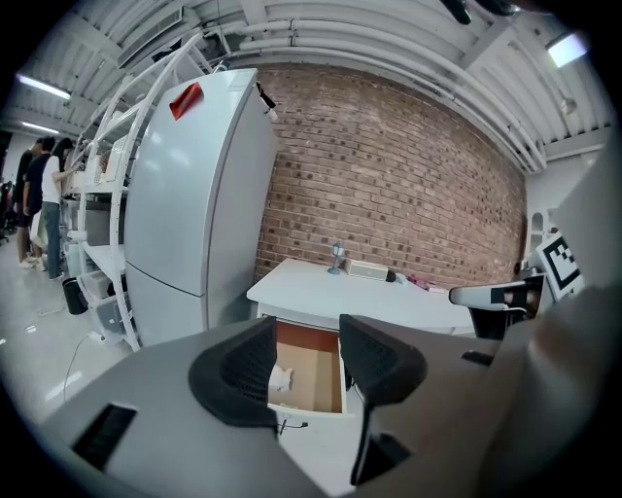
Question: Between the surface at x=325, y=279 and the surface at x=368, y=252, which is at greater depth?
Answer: The surface at x=368, y=252 lies farther out.

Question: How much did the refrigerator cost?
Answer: The photo doesn't show what the refrigerator cost, so I can't tell.

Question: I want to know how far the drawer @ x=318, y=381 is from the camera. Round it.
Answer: Estimated at 40 centimeters.

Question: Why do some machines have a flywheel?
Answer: A flywheel stores rotational energy, which helps keep the machine's speed steady.

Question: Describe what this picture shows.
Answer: A wide-angle view past a dark gripper shows a white desk with an open drawer, a tall pale refrigerator, a brick wall, and a few people standing by shelves on the left.

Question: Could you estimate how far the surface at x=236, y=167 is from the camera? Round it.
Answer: Around 48 centimeters.

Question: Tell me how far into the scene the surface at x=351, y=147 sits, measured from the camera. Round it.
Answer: Roughly 92 centimeters from the viewpoint.

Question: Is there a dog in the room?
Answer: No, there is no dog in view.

